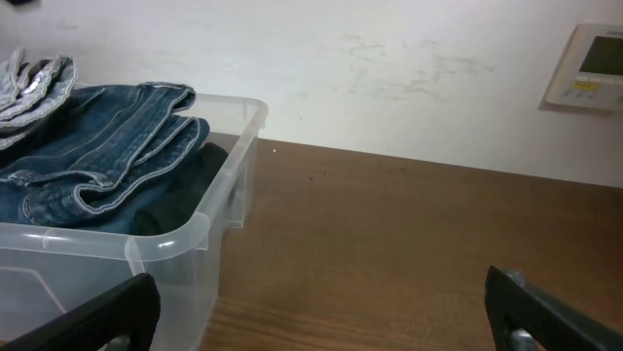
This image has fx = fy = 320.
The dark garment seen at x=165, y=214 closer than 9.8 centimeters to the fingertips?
No
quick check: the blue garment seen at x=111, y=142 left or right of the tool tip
Left
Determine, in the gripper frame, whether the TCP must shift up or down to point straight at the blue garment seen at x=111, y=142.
Down
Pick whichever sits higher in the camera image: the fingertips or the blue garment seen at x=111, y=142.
The blue garment seen at x=111, y=142
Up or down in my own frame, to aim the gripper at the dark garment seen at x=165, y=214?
Down
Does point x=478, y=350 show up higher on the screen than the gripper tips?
No
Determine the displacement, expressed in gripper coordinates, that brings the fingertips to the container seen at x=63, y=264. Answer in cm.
14.3 centimeters left, 5.2 centimeters down, 7.1 centimeters forward
